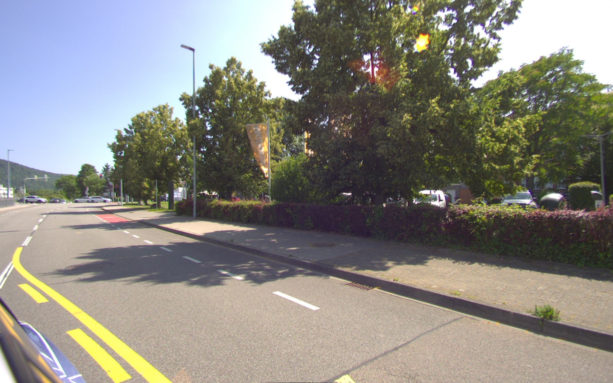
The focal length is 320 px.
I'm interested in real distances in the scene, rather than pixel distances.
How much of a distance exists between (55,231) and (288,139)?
17.6m

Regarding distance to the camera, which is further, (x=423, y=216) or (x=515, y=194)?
(x=515, y=194)

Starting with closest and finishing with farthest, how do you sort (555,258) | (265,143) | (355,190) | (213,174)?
(555,258)
(355,190)
(213,174)
(265,143)

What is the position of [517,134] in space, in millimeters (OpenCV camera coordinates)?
(6137, -1541, 9077)

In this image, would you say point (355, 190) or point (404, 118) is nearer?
point (404, 118)

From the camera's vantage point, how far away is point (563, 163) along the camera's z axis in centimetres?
3602

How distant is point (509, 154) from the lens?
9.29 metres

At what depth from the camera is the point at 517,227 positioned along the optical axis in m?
6.44

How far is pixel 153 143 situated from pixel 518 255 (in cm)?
3221

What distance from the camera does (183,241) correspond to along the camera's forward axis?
1113 cm

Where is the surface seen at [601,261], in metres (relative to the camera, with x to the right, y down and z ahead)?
(5.19, 1.20, 5.53)

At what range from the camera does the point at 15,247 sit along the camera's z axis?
9.99 m

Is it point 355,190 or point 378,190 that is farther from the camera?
point 355,190

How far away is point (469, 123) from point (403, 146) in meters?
2.50

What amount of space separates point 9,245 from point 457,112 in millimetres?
14211

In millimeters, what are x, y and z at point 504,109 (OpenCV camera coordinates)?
(6920, -2697, 10880)

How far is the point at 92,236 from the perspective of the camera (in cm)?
1258

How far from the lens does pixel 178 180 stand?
37719 millimetres

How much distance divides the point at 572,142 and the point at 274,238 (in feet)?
126

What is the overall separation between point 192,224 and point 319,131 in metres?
8.40

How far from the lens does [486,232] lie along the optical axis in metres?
6.91

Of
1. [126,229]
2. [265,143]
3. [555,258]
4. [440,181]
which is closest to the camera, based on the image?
[555,258]

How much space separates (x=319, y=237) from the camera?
1005 cm
